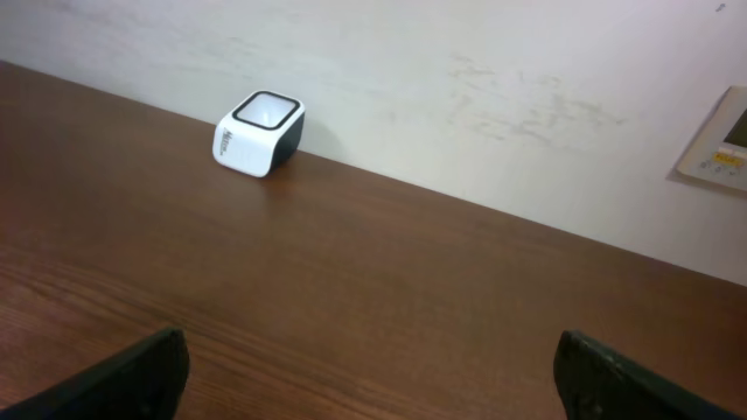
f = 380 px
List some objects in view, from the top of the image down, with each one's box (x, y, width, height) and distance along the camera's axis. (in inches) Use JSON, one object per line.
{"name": "white wall control panel", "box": [677, 86, 70, 104], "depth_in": 20.0}
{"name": "white and black box", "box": [212, 91, 93, 86], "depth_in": 20.1}

